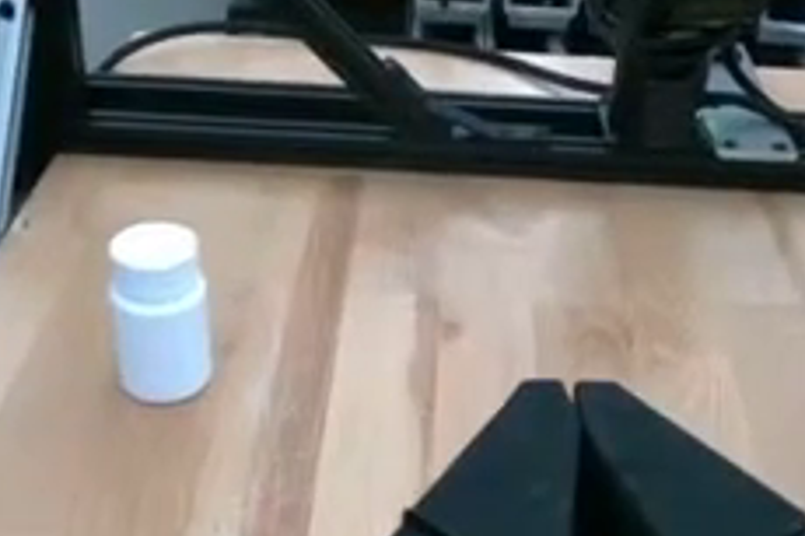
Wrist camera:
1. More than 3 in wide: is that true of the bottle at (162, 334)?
No.
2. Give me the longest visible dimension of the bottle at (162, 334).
7.7 cm.
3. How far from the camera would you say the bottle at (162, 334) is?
47.0 cm.
